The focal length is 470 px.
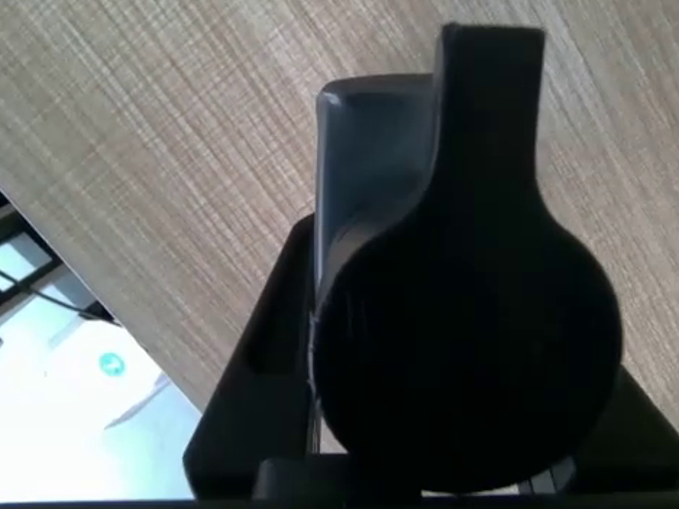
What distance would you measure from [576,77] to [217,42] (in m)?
0.122

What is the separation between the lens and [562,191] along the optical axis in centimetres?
16.6

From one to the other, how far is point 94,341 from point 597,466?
1013mm

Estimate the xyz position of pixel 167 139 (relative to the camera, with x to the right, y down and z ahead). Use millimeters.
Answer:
(-63, -42, 175)

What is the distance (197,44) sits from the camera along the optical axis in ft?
0.540

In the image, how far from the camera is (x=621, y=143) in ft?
0.524

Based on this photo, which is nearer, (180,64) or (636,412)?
(636,412)

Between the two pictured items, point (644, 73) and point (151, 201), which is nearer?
point (644, 73)

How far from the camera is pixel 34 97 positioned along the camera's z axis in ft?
0.574

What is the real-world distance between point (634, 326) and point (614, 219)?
4.4 centimetres

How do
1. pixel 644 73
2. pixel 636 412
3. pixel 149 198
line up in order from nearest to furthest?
pixel 636 412, pixel 644 73, pixel 149 198

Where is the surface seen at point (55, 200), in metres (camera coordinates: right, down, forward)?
(-0.109, -0.021, 0.186)

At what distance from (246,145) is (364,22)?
0.058 m

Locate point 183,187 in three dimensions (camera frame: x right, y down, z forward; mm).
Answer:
(-58, -25, 179)

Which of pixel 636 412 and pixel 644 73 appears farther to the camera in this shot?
pixel 644 73

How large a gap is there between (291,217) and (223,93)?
0.163 ft

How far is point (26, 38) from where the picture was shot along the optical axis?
169mm

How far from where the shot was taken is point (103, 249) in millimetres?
190

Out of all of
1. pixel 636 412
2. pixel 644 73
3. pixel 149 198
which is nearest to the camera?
pixel 636 412

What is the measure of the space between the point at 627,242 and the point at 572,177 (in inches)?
1.28

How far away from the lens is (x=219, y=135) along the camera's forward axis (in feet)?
0.566

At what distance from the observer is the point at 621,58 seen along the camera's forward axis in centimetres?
15.3

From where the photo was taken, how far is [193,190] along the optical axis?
17.9 centimetres
